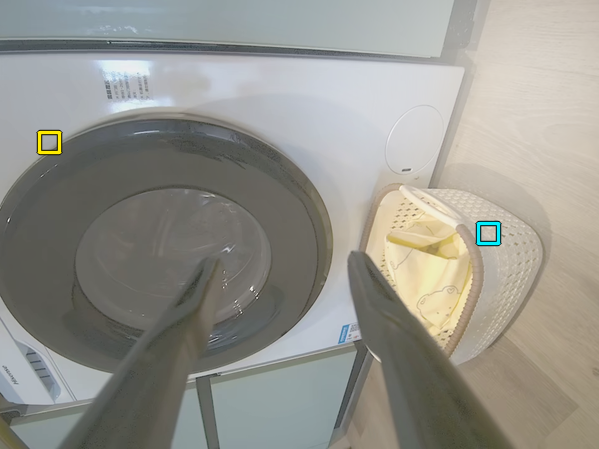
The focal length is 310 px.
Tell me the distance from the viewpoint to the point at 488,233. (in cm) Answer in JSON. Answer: {"answer_cm": 38.4}
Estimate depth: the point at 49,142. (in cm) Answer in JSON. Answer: {"answer_cm": 33.6}
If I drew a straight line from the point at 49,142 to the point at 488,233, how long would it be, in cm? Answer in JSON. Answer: {"answer_cm": 54.0}
